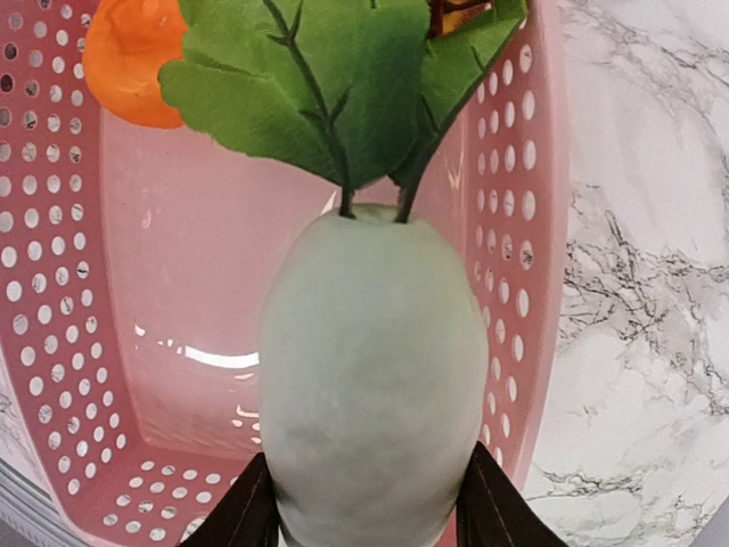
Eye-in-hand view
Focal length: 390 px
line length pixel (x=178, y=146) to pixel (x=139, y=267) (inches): 3
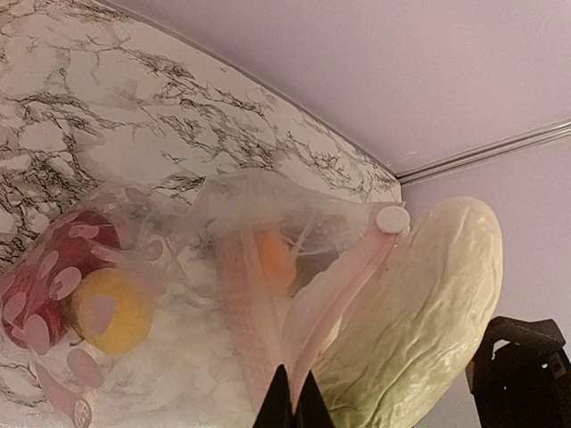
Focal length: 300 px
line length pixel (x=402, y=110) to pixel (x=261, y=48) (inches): 13
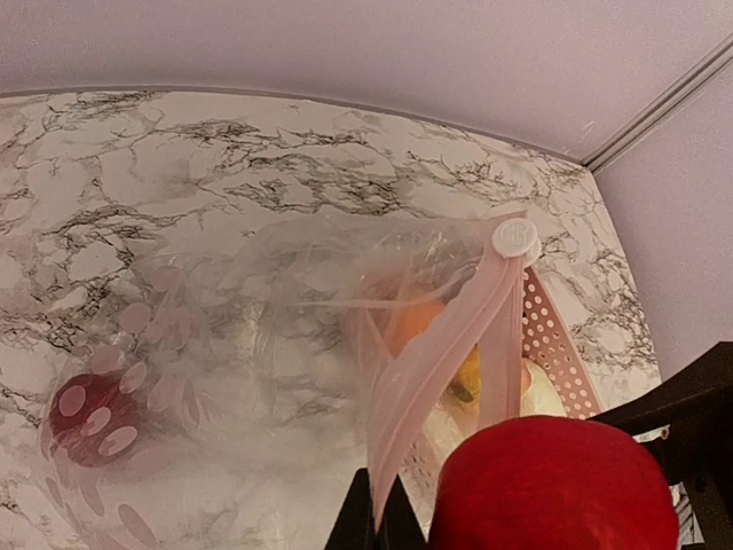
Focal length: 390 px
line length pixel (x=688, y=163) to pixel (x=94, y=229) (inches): 36
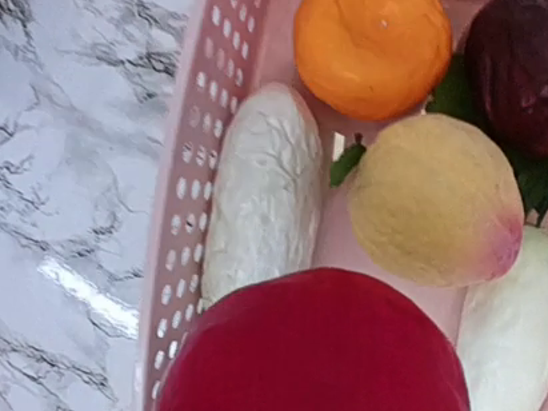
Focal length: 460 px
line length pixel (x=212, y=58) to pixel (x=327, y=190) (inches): 4
